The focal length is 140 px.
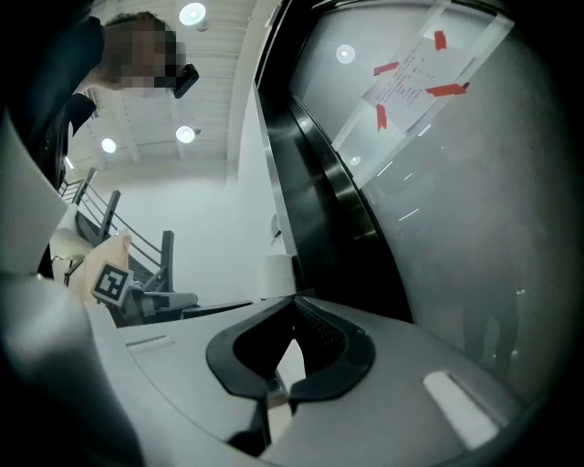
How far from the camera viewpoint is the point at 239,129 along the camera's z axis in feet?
11.052

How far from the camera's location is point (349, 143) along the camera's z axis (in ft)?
1.381

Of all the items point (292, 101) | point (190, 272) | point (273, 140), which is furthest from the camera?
point (190, 272)

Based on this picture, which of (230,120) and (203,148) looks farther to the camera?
(203,148)

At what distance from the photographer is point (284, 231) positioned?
1.383 feet

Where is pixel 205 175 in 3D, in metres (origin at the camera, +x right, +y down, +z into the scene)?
(-2.930, -1.826, 4.009)

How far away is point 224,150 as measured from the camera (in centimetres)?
440.8

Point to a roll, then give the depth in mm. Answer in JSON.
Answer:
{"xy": [276, 274], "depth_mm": 305}

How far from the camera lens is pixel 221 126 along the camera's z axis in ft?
11.618

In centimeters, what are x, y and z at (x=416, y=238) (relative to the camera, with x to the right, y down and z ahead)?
(30.0, 2.1, 26.9)

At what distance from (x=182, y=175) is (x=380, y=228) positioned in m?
5.511

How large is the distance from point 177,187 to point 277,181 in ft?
16.006

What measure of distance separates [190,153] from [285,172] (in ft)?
19.154

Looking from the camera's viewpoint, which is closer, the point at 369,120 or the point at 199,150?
the point at 369,120

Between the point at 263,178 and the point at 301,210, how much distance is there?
551mm

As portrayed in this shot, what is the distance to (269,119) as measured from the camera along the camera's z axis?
0.628 metres

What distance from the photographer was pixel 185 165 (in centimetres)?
391.5

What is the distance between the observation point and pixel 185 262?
2852mm
